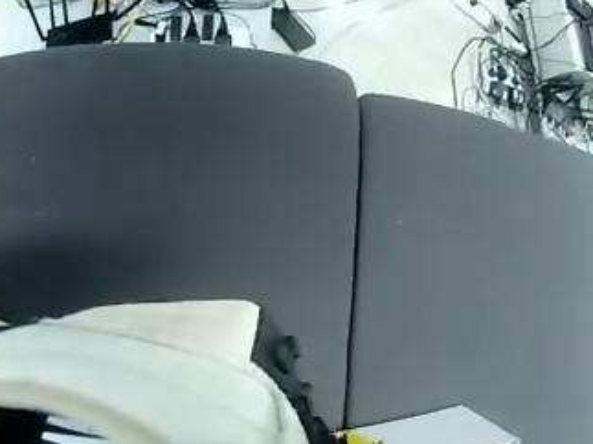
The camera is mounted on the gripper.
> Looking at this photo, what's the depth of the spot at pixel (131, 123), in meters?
I'd estimate 0.320 m.
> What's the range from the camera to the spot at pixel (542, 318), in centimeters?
Looks like 43.2 cm.
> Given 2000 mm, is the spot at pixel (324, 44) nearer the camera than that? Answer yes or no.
yes
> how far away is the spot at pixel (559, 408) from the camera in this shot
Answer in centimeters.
The spot at pixel (559, 408) sits about 44.7 cm away.
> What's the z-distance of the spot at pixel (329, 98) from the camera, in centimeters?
Estimated at 36.7 cm.
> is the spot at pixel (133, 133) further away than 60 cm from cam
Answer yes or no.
no
